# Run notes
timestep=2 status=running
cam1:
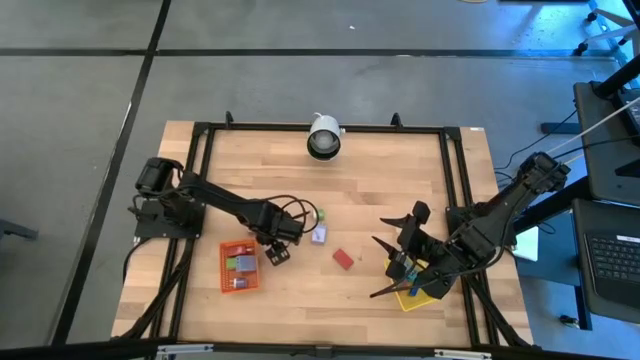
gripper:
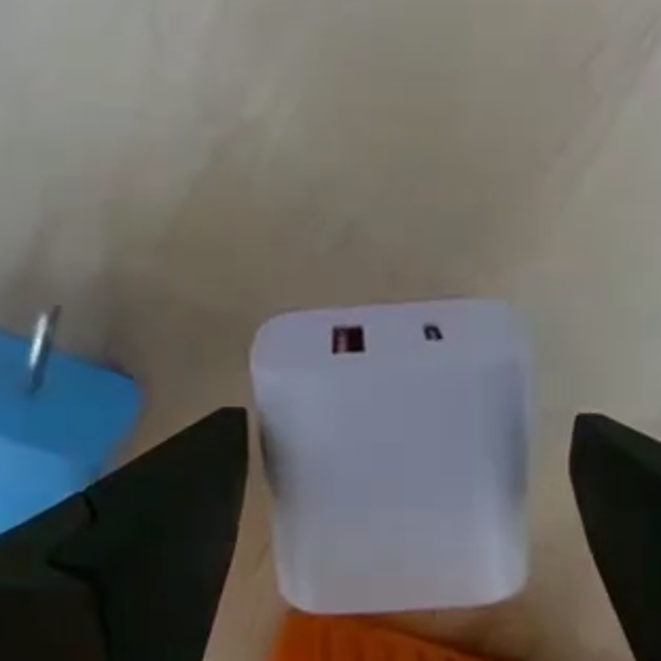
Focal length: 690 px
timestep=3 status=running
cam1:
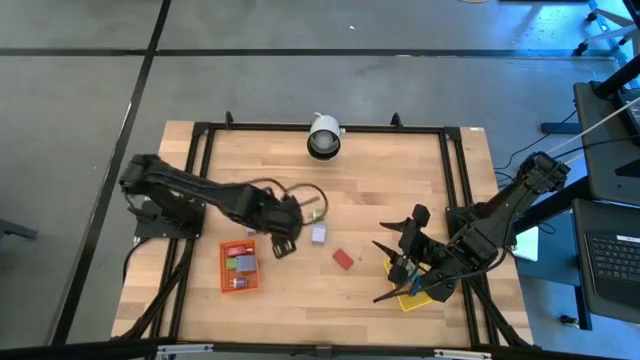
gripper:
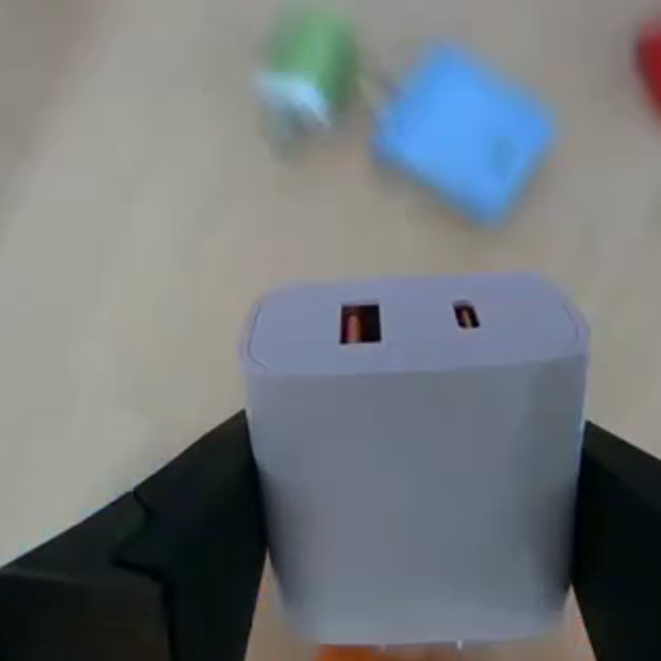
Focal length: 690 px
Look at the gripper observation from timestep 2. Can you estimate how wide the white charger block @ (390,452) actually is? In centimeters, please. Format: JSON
{"answer_cm": 3.9}

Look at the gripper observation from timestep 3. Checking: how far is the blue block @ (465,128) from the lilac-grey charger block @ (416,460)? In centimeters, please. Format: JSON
{"answer_cm": 19.6}

